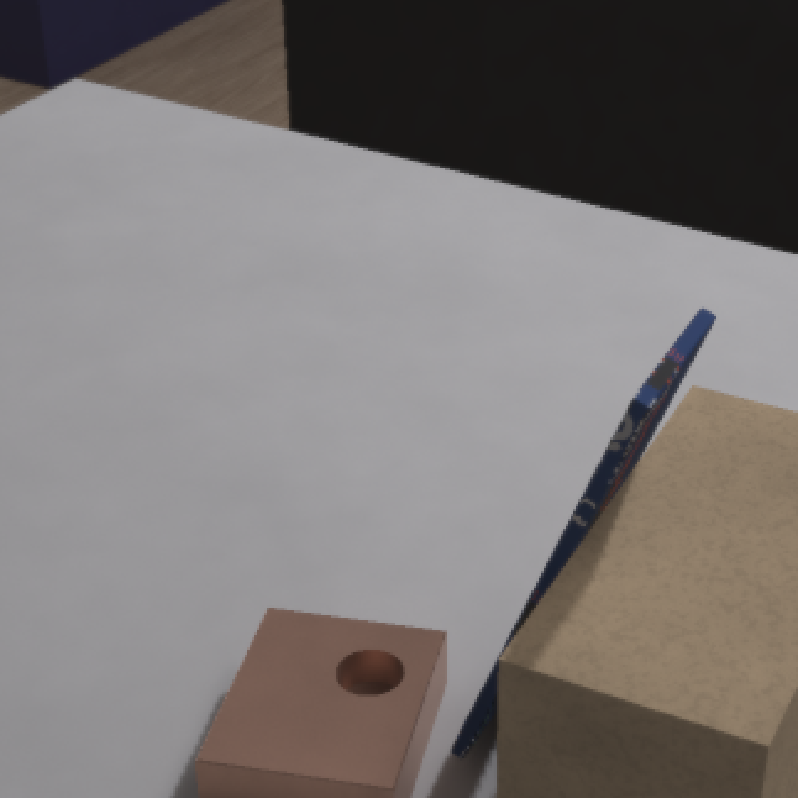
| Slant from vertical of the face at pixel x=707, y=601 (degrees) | 90 |
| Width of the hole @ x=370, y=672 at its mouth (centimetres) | 1.9 |
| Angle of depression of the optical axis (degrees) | 33 |
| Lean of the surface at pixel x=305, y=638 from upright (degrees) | 90 |
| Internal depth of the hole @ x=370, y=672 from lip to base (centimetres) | 1.2 |
